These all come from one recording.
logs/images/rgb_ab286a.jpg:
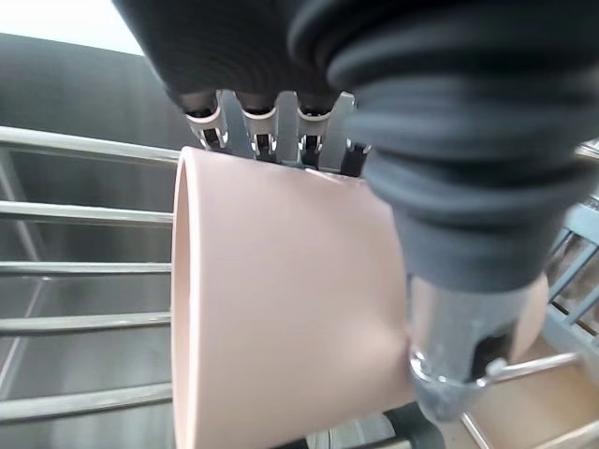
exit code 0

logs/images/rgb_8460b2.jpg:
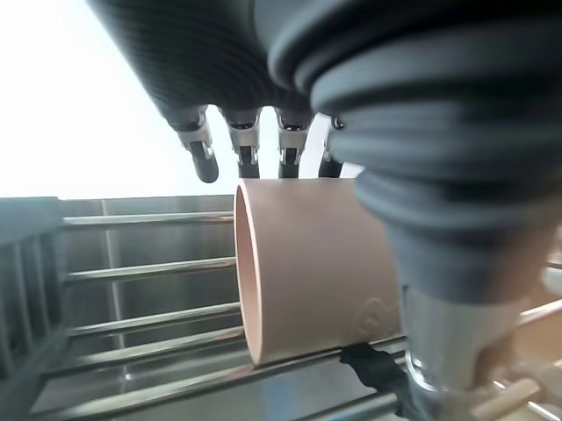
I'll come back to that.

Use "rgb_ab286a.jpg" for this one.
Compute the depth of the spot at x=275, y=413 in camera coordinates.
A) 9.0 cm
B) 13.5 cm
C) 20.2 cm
A
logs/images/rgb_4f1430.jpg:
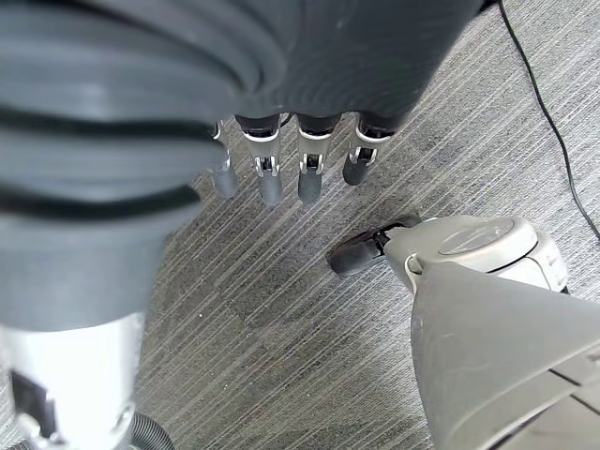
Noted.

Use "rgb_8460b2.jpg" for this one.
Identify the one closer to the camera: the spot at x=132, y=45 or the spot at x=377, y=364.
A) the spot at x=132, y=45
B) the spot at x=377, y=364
A
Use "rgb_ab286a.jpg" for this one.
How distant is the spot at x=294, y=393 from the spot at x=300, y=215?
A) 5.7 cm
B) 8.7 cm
A
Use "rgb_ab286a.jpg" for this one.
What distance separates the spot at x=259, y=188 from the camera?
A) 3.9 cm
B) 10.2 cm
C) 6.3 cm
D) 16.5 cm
B
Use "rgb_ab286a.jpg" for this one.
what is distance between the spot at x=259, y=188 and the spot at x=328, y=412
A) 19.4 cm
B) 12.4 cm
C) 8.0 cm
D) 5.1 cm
C
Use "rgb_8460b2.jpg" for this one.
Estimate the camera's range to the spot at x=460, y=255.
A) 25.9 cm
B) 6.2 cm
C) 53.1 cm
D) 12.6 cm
B
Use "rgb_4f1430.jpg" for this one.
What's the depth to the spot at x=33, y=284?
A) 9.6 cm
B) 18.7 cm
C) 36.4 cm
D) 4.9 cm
D
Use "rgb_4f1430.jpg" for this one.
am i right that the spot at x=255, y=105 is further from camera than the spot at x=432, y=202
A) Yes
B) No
B
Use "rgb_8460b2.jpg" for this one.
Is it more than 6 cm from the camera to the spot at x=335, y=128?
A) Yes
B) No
A
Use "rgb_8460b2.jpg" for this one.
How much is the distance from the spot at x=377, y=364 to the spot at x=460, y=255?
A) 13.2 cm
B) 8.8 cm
B
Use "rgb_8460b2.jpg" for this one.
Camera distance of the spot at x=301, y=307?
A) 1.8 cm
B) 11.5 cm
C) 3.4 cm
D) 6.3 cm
B
